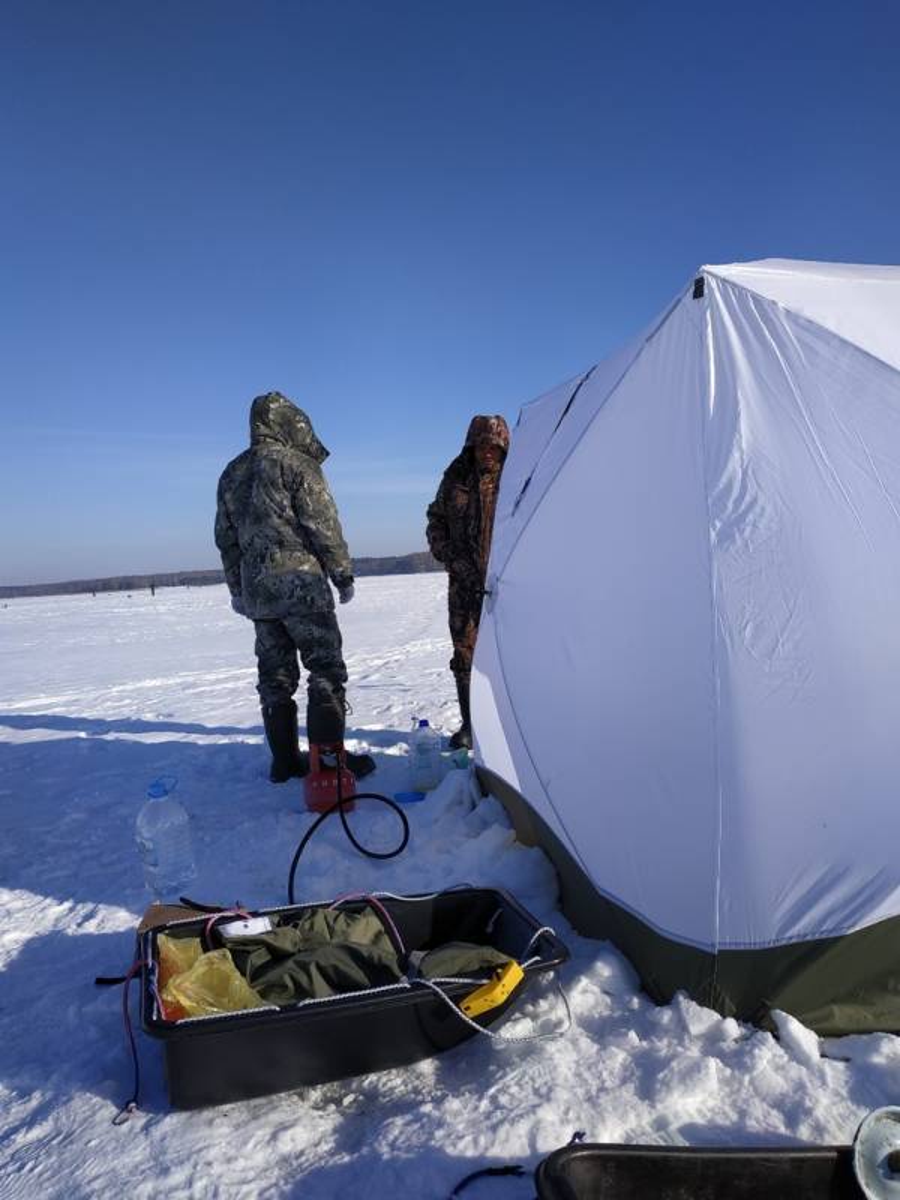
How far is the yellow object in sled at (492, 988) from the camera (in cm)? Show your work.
Opposite edges: (465, 1016), (523, 968)
Real span ≈ 21.0 cm
Span in pixels = √((523 - 465)² + (1016 - 968)²) = 75 px
Focal length ≈ 730 px
Depth = focal length · real span / span in pixels = 730 · 21.0 / 75 = 204.4 cm
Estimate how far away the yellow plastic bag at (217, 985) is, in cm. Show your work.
Opposite edges: (161, 1010), (256, 992)
Real span ≈ 27.4 cm
Span in pixels = √((256 - 161)² + (1010 - 992)²) = 97 px
Depth = focal length · real span / span in pixels = 730 · 27.4 / 97 = 206.2 cm
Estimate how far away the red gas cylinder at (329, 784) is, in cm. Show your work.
Opposite edges: (325, 746), (325, 812)
Real span ≈ 36.4 cm
Span in pixels = 812 - 746 = 66 px
Depth = focal length · real span / span in pixels = 730 · 36.4 / 66 = 402.6 cm
